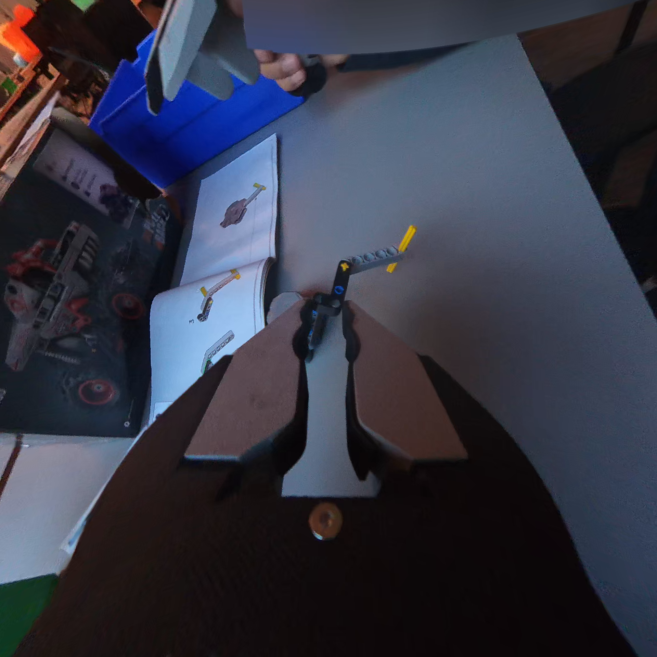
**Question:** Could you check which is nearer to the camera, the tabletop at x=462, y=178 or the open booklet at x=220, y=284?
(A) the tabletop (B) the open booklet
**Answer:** A

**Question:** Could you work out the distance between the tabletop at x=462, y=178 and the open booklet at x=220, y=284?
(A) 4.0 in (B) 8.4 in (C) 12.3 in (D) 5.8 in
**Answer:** B

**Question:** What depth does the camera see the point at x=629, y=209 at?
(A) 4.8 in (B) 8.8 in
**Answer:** B

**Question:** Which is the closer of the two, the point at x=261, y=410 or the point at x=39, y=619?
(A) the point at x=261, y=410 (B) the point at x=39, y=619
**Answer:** B

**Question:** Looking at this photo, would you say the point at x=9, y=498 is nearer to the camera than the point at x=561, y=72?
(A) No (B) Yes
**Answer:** B

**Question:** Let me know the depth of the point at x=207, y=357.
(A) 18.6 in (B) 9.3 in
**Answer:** B

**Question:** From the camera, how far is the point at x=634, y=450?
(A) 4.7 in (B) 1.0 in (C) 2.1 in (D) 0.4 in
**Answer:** A

